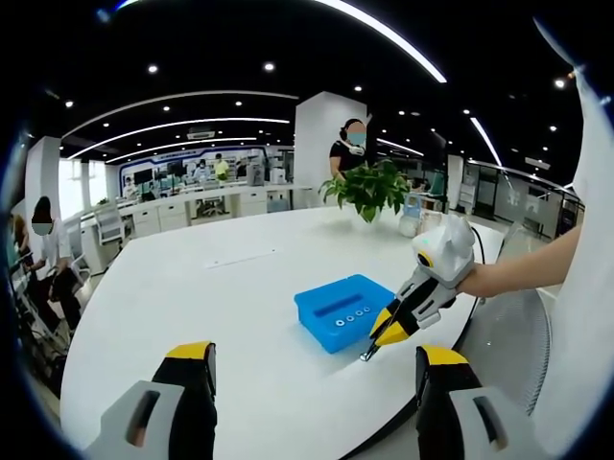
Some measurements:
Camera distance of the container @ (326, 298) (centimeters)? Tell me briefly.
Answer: The container @ (326, 298) appears at a camera distance of 39.5 centimeters.
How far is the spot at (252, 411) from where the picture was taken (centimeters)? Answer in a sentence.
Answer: The spot at (252, 411) appears at a camera distance of 18.8 centimeters.
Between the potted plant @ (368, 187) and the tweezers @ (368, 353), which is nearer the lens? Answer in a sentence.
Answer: Looking at the tweezers @ (368, 353) and the potted plant @ (368, 187), what sits nearer the lens is the tweezers.
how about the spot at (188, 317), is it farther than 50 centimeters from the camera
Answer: Nope
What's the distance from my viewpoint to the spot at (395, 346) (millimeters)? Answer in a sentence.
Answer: The range from the camera to the spot at (395, 346) is 305 millimeters.
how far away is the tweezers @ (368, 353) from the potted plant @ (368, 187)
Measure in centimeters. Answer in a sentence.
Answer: The distance from the potted plant @ (368, 187) to the tweezers @ (368, 353) is 63.4 centimeters.
